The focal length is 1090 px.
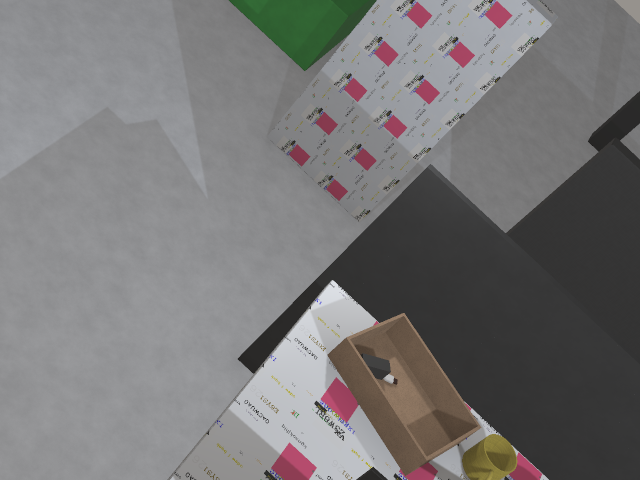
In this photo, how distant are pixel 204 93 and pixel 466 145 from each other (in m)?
1.244

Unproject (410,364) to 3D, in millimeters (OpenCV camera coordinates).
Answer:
(202, 277, 2421)

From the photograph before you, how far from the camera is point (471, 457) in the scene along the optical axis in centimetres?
232.9

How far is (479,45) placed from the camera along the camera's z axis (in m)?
3.291

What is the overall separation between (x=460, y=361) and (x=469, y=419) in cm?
46.6

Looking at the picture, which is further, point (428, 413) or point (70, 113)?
point (70, 113)

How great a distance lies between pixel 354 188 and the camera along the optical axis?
375.2 centimetres

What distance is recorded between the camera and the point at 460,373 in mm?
2821

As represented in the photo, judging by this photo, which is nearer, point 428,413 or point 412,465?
point 412,465

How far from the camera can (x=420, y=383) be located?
241.4cm

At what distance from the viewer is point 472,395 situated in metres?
2.840

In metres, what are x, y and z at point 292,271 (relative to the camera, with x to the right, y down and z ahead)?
(-0.088, 0.101, 3.493)

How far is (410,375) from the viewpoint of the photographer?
2414mm

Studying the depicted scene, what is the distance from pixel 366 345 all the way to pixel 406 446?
26.8 centimetres

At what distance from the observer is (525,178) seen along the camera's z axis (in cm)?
459.0

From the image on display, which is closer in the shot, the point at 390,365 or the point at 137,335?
the point at 390,365

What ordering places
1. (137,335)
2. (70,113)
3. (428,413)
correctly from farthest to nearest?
(70,113)
(137,335)
(428,413)

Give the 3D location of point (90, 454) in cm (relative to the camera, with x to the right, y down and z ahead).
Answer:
(-57.4, 53.6, 271.9)

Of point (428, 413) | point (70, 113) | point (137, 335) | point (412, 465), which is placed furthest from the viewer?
point (70, 113)

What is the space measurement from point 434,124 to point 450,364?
3.168ft

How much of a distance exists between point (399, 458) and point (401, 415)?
0.383 ft

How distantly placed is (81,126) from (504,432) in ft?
5.149

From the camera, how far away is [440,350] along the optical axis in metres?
2.813
